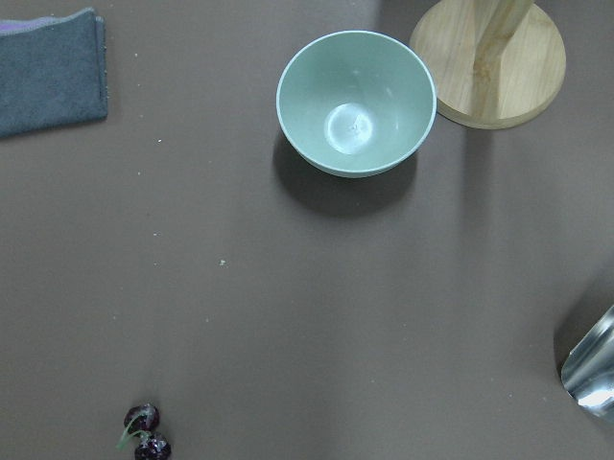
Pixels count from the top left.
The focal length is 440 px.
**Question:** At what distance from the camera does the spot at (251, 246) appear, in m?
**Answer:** 0.404 m.

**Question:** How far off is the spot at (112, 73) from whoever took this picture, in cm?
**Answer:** It's 45.3 cm away.

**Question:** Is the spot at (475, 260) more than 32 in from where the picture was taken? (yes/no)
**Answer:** No

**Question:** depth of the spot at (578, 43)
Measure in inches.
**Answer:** Close to 17.3 in.

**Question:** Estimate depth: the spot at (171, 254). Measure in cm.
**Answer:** 40.5 cm or so.

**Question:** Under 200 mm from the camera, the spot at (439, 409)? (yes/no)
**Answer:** No

